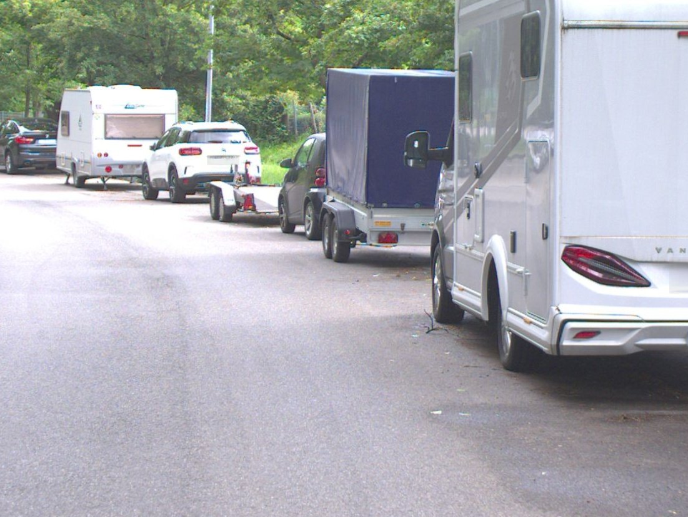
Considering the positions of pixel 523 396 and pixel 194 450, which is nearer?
pixel 194 450

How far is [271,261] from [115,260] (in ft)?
6.73

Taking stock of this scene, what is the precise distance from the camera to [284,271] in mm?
24080

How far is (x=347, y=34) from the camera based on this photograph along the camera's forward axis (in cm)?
4177

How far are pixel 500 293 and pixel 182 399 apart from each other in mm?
3087

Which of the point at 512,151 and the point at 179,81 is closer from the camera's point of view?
the point at 512,151

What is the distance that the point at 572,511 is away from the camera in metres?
9.32

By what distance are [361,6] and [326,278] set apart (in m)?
18.3

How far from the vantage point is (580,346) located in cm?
1277

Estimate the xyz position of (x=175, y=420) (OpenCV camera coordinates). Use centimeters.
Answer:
(-94, 91, 1206)

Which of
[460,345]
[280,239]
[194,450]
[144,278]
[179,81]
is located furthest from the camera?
[179,81]

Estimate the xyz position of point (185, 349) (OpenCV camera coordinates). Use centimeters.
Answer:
(-118, 68, 1607)

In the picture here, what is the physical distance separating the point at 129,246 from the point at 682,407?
54.1 feet

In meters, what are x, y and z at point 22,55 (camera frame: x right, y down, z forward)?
(-11.43, -7.16, 75.86)

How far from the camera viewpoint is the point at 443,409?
1270cm

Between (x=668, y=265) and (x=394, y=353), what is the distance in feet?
11.2

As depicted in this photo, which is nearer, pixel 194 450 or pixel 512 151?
pixel 194 450

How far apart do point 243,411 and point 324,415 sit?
0.48m

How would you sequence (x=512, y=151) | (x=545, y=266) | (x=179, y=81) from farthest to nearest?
1. (x=179, y=81)
2. (x=512, y=151)
3. (x=545, y=266)

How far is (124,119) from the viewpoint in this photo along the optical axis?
51704 millimetres

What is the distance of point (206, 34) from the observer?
198 ft

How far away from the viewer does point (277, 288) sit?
22.0 meters

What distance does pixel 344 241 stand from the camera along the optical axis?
27062 mm
